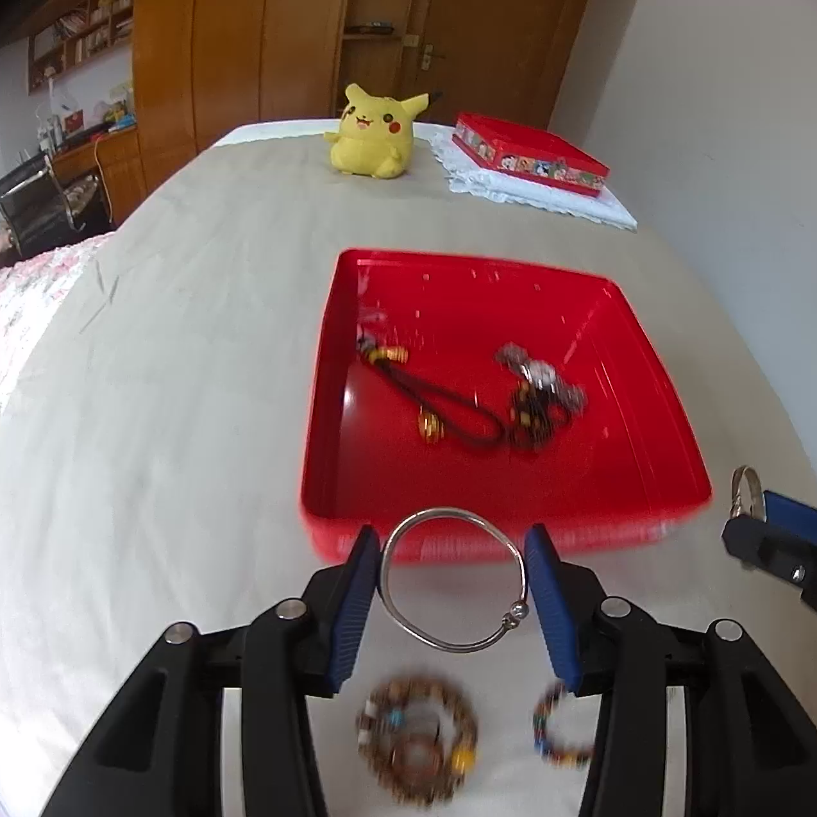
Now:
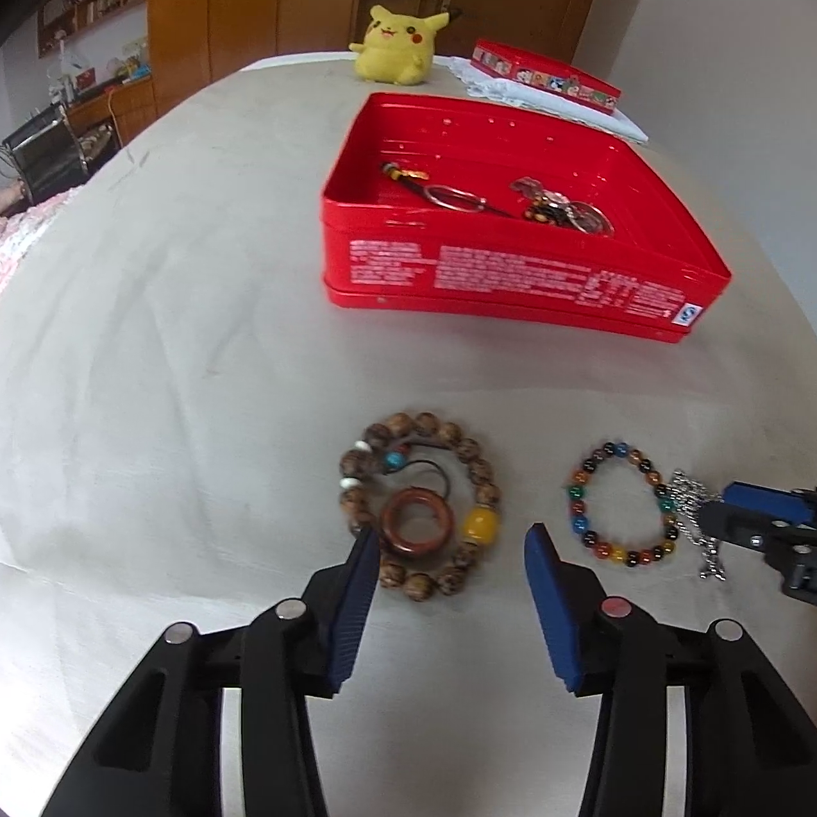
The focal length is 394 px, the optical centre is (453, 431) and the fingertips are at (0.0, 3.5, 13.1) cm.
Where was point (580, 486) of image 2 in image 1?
[543, 715]
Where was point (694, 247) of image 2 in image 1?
[679, 439]
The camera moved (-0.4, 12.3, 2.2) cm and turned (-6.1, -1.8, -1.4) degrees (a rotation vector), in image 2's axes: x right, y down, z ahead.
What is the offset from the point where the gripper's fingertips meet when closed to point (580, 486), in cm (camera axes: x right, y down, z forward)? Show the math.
In image 1: (543, 715)
Lens distortion: too large to triangulate
Depth by eye ≈ 17.6 cm
Right of the camera ≈ 5.9 cm
Down from the camera ≈ 2.5 cm
From the fingertips = (right, down, depth) − fingertips = (5.9, 2.5, 17.6) − (0.0, 3.5, 13.1) = (5.9, -1.0, 4.5) cm
Would closing now pinch that exact spot? no
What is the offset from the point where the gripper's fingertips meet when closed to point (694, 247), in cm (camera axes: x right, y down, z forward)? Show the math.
In image 1: (679, 439)
Lens distortion: too large to triangulate
Depth by eye ≈ 22.5 cm
Right of the camera ≈ 17.7 cm
Down from the camera ≈ -13.5 cm
From the fingertips = (right, down, depth) − fingertips = (17.7, -13.5, 22.5) − (0.0, 3.5, 13.1) = (17.7, -17.0, 9.4) cm
Would closing now pinch that exact spot? no
